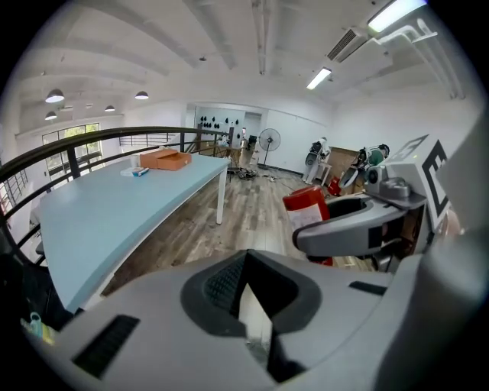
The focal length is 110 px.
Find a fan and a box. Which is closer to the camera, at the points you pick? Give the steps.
Fan: at (269, 139), depth ≈ 390.1 cm
Box: at (166, 156), depth ≈ 66.0 cm
Depths: 66.0 < 390.1
Closer to the camera: box
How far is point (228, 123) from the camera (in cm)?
557.9
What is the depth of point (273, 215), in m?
1.708
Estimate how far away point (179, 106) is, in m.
3.675
